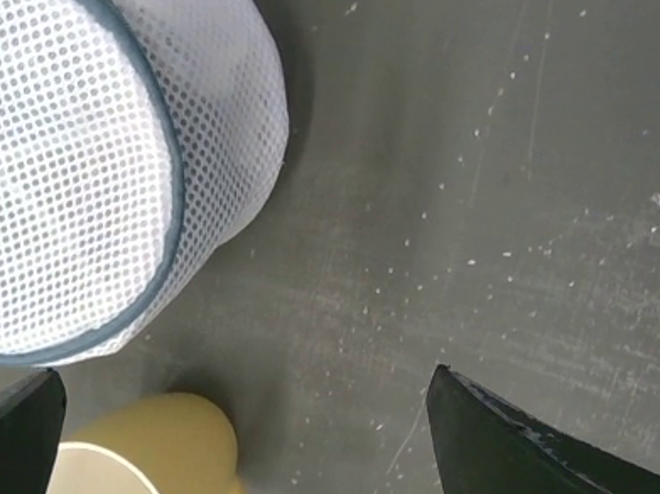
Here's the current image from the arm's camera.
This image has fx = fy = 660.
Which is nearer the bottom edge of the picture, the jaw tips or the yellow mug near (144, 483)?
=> The yellow mug near (144, 483)
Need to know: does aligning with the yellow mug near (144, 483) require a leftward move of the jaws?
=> Yes
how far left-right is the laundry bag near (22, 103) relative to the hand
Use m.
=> Left 0.078m
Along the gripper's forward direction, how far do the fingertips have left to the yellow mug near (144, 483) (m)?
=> 0.043m
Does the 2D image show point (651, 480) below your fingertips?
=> Yes
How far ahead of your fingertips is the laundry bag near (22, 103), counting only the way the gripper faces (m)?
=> 0.114m
